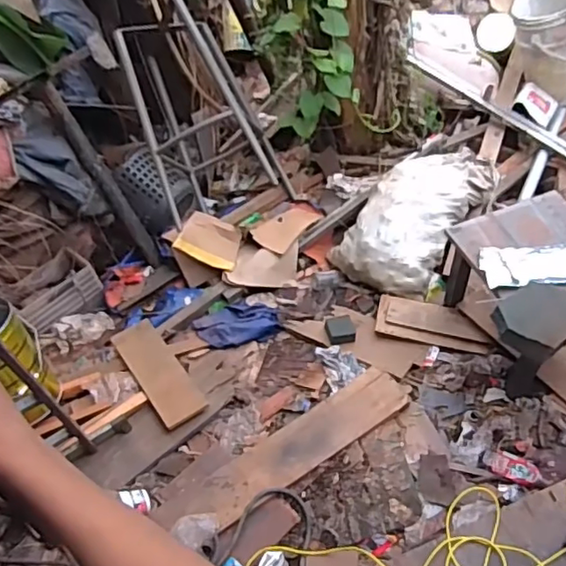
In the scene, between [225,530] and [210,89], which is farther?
[210,89]

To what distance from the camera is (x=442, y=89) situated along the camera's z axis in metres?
2.58

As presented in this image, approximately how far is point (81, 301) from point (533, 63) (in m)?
2.03

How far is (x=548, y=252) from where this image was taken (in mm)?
1750

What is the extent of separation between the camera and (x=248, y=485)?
5.643 ft

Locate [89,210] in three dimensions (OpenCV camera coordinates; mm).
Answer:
(-687, -227, 2252)

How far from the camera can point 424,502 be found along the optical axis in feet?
5.19

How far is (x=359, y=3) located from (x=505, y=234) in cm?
95.4

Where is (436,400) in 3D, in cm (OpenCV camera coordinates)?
(51.4, 40.0, 184.8)

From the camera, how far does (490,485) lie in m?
1.59

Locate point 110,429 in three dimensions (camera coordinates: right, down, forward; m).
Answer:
(-0.565, 0.496, 1.881)

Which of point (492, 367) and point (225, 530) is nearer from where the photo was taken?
point (225, 530)

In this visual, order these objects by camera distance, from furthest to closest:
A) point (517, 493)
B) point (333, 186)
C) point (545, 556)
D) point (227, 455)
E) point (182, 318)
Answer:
1. point (333, 186)
2. point (182, 318)
3. point (227, 455)
4. point (517, 493)
5. point (545, 556)

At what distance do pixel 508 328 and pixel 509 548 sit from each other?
23.94 inches

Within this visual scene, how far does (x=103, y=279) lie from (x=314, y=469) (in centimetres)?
115.3

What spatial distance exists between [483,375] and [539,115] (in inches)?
48.04

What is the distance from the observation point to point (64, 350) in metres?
2.17

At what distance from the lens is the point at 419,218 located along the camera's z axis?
7.015 feet

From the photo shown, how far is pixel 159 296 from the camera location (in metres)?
2.32

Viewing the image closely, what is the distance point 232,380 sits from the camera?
6.617 feet

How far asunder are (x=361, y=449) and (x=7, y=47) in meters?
1.88

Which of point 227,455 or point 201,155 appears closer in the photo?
point 227,455

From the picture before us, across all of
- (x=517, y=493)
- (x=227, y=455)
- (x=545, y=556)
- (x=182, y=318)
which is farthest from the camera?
(x=182, y=318)
